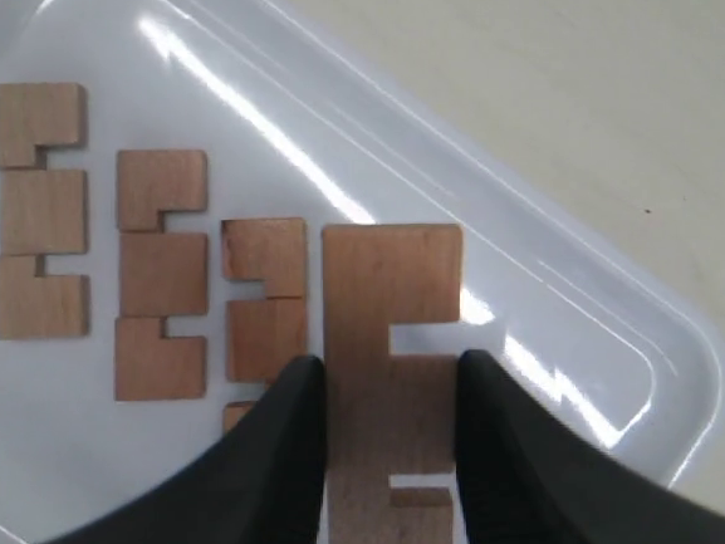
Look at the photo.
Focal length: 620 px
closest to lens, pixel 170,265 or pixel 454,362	Pixel 454,362.
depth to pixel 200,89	0.192m.
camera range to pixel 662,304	0.195m.
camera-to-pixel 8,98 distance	0.187m.
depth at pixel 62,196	0.190m.
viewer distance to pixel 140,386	0.191m.
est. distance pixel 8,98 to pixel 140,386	0.095m.
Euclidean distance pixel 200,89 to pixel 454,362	0.124m.
